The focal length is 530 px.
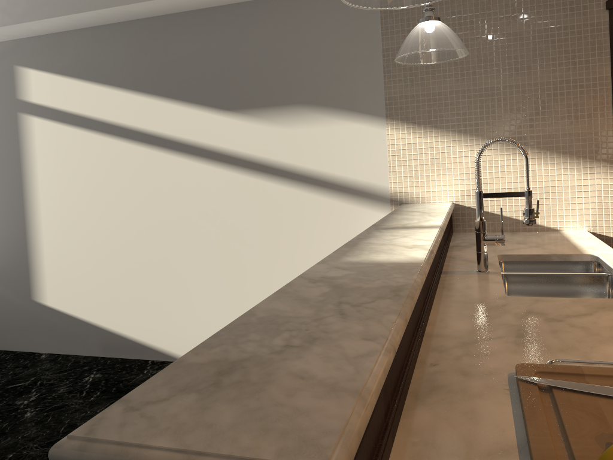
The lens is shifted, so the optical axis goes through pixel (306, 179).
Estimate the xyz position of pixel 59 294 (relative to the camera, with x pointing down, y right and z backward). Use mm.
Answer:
(894, -1932, -4136)

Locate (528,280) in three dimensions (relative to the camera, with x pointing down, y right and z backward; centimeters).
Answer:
(41, 91, -217)

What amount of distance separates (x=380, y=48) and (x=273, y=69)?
72 cm

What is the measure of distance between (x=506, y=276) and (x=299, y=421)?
71.3 inches

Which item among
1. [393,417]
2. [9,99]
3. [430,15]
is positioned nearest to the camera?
[393,417]

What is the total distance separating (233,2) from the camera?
3.56 meters

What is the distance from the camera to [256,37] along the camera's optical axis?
3.53 meters

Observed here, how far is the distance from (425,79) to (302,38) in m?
0.84

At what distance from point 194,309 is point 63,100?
1878 millimetres

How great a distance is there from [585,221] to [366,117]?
1.39 meters

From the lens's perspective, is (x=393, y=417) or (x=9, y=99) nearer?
(x=393, y=417)

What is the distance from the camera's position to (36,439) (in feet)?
9.24

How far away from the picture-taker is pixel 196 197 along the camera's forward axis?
12.2 ft

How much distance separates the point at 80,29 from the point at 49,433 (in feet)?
9.00

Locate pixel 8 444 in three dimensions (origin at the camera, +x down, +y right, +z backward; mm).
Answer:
(1389, -1571, -2782)

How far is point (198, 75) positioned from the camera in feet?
12.1

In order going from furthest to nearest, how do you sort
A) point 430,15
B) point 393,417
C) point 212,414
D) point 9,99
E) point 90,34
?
1. point 9,99
2. point 90,34
3. point 430,15
4. point 393,417
5. point 212,414

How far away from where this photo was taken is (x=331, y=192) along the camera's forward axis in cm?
343

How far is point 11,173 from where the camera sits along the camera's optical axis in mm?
4223

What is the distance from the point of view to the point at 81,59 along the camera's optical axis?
3.97 m

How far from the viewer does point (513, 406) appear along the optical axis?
38.4 inches

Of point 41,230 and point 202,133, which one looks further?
point 41,230
